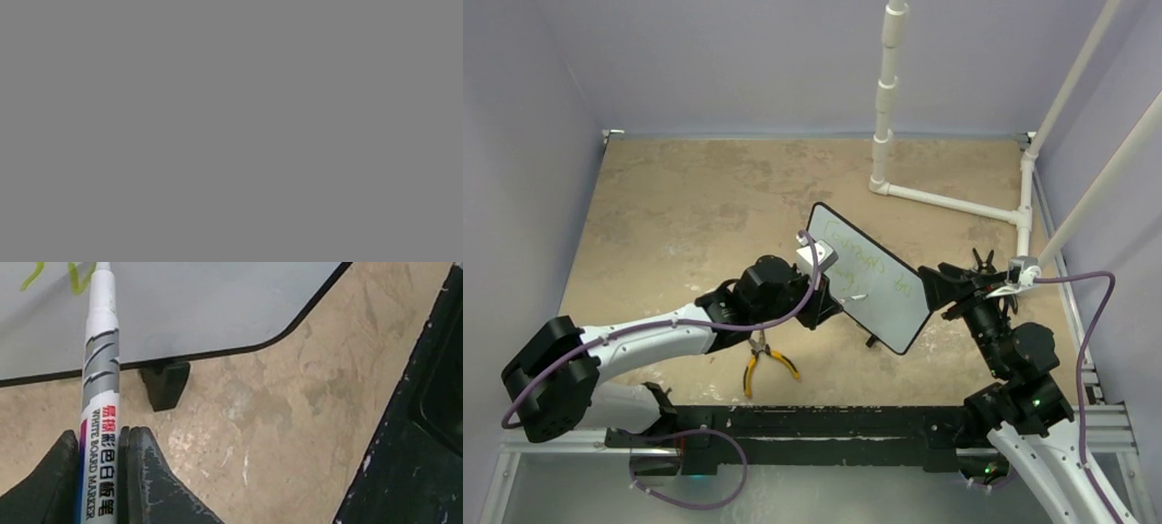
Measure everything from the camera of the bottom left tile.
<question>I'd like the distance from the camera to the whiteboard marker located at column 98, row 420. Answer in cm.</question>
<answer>13.1</answer>
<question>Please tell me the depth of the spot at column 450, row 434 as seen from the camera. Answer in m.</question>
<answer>0.379</answer>
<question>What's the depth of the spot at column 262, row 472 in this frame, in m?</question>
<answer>0.316</answer>
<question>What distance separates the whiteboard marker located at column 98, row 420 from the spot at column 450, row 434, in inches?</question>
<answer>11.8</answer>
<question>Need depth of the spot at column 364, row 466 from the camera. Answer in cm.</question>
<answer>35.1</answer>
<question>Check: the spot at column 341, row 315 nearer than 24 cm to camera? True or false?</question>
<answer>False.</answer>
